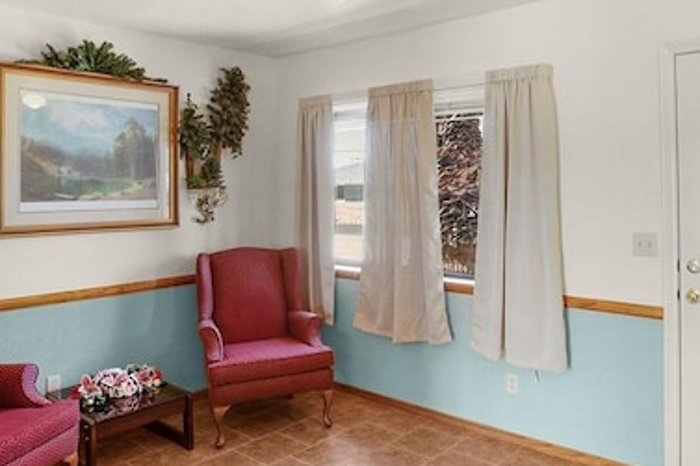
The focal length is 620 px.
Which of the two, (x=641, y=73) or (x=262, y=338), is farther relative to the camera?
(x=262, y=338)

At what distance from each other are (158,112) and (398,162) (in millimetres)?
1547

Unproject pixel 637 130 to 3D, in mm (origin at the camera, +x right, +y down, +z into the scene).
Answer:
(1372, -486, 2874)

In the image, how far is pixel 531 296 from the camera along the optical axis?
10.6ft

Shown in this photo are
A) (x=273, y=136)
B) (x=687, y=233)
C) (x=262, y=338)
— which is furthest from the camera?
(x=273, y=136)

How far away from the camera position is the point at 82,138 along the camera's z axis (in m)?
3.68

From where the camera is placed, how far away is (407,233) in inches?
150

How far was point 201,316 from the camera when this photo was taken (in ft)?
12.6

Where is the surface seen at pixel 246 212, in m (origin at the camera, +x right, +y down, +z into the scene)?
(-0.75, -0.15, 4.60)

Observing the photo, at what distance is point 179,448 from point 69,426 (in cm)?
80

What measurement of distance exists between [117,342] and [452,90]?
99.6 inches

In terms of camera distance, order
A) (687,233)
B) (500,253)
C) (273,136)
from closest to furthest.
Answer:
(687,233) → (500,253) → (273,136)

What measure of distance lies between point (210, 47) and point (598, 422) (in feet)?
11.1

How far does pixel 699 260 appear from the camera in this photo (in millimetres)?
2722

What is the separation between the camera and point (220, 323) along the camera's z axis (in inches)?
155

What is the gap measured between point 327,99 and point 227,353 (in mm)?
1823

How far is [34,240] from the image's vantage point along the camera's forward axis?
3545 mm

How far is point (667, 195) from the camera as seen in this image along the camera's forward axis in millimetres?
2774

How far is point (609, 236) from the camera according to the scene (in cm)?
299

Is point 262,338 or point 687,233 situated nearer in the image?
point 687,233

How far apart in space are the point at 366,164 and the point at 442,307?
3.47 ft

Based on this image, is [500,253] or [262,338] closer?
[500,253]

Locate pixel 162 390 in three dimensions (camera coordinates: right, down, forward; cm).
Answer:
(-104, 88, 353)
